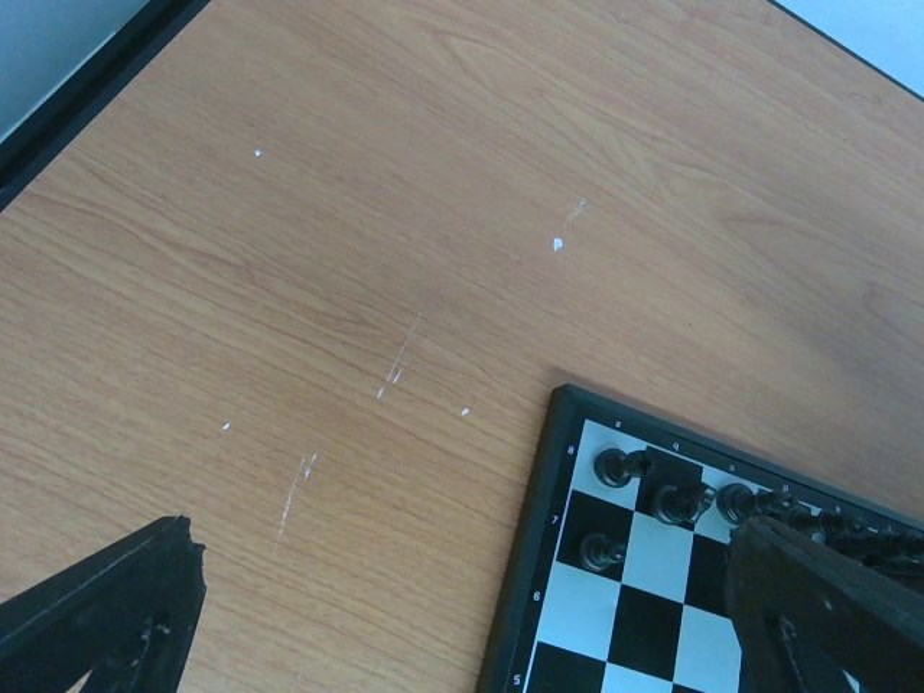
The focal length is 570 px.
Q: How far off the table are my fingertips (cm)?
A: 15.4
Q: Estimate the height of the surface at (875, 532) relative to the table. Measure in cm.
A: 1.8
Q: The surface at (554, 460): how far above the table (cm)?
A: 1.6
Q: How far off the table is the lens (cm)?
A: 25.1
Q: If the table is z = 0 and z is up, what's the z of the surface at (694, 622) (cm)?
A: 1.6
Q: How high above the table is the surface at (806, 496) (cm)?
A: 1.6
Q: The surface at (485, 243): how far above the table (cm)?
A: 0.0
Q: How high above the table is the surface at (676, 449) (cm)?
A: 1.7
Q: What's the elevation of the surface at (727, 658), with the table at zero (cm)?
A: 1.6
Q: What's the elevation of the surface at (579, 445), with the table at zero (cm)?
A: 1.6
